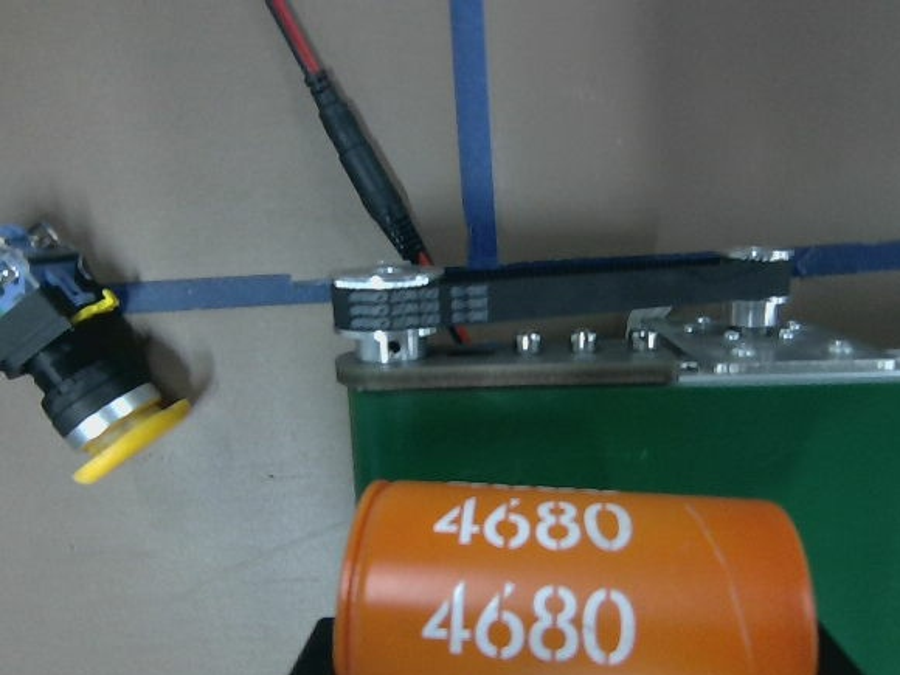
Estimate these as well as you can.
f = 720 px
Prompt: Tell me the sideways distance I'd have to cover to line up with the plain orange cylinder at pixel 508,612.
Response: left 0.4 in

